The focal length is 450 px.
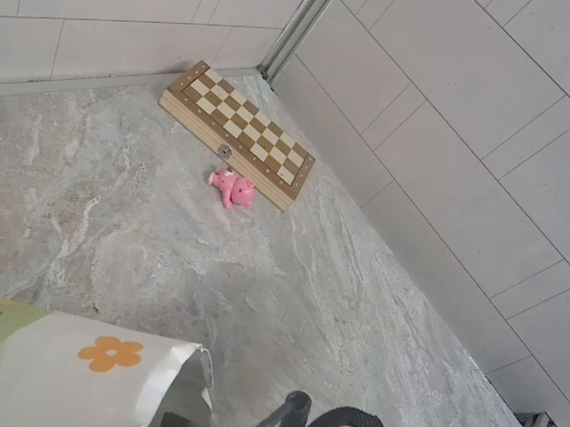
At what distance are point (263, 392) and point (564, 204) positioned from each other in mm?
520

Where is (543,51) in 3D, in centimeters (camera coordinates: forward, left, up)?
(70.3, -34.7, 21.0)

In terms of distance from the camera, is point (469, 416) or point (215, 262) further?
point (469, 416)

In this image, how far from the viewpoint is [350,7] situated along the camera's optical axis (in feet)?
2.72

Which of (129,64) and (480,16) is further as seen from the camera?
(480,16)

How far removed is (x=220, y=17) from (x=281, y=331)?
46.9 cm

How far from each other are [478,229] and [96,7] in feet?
2.17

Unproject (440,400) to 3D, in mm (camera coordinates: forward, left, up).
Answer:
(667, -204, -241)

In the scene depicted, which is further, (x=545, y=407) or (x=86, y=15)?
(x=545, y=407)

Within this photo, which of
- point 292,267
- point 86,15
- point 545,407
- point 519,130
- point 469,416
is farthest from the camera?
point 545,407

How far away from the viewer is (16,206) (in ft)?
1.38

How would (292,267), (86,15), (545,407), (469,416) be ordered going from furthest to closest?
(545,407) > (469,416) > (292,267) > (86,15)

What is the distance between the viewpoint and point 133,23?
1.952ft

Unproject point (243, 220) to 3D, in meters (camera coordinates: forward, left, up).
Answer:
(0.621, 0.064, -0.011)

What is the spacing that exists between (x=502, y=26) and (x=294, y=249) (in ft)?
1.41

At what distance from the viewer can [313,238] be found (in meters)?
0.69

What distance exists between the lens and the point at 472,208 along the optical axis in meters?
0.80

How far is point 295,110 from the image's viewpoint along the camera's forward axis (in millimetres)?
935

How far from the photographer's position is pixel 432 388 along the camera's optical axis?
669 millimetres

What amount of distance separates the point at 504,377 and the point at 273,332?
494mm

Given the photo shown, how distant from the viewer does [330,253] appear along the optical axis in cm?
69.4

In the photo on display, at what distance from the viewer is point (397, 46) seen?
80.3 centimetres

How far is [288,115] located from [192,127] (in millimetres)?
283
